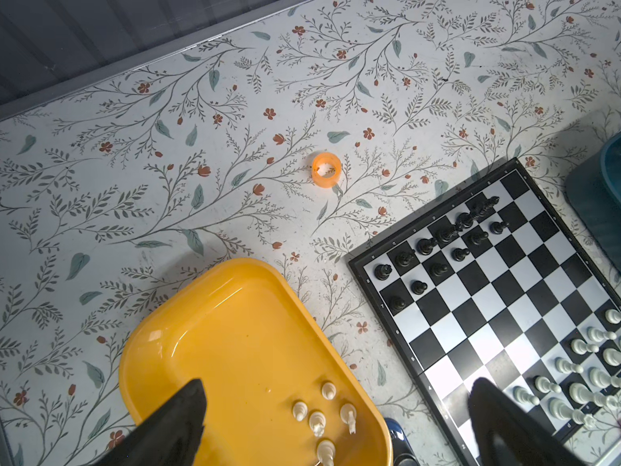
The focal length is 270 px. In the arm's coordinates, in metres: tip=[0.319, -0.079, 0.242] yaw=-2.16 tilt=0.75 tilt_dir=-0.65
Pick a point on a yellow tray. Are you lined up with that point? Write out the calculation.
Yellow tray: pixel (234, 333)
Spot straight below the gripper: (325, 350)
Error right in the picture ≈ -0.103 m
Error up in the picture ≈ 0.013 m
Picture right, in the arm's axes = (cos(yaw), sin(yaw)) = (cos(-2.16), sin(-2.16)) = (-0.556, -0.831)
Picture up, in the arm's axes = (-sin(yaw), cos(yaw)) = (0.831, -0.556)
Move = error right · picture right + error up · picture up = -0.103 · (-0.556, -0.831) + 0.013 · (0.831, -0.556) = (0.068, 0.078) m
New position = tip + move = (0.319, -0.079) + (0.068, 0.078) = (0.387, -0.001) m
Length of the move = √(0.068² + 0.078²) = 0.103 m
Lined up (within 0.02 m)? 0.103 ≥ 0.02, so no
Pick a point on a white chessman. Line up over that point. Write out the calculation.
White chessman: pixel (580, 393)
Spot straight below the gripper: (325, 350)
Error right in the picture ≈ 0.286 m
Error up in the picture ≈ -0.052 m
Picture right, in the arm's axes = (cos(yaw), sin(yaw)) = (cos(-2.16), sin(-2.16)) = (-0.556, -0.831)
Picture up, in the arm's axes = (-sin(yaw), cos(yaw)) = (0.831, -0.556)
Move = error right · picture right + error up · picture up = 0.286 · (-0.556, -0.831) + (-0.052) · (0.831, -0.556) = (-0.202, -0.209) m
New position = tip + move = (0.319, -0.079) + (-0.202, -0.209) = (0.117, -0.288) m
Length of the move = √((-0.202)² + (-0.209)²) = 0.291 m
Already lined up (within 0.02 m)? 0.291 ≥ 0.02, so no
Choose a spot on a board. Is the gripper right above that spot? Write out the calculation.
Board: pixel (500, 313)
Spot straight below the gripper: (325, 350)
Error right in the picture ≈ 0.212 m
Error up in the picture ≈ 0.030 m
Picture right, in the arm's axes = (cos(yaw), sin(yaw)) = (cos(-2.16), sin(-2.16)) = (-0.556, -0.831)
Picture up, in the arm's axes = (-sin(yaw), cos(yaw)) = (0.831, -0.556)
Move = error right · picture right + error up · picture up = 0.212 · (-0.556, -0.831) + 0.030 · (0.831, -0.556) = (-0.093, -0.193) m
New position = tip + move = (0.319, -0.079) + (-0.093, -0.193) = (0.226, -0.272) m
Length of the move = √((-0.093)² + (-0.193)²) = 0.214 m
Lined up (within 0.02 m)? 0.214 ≥ 0.02, so no
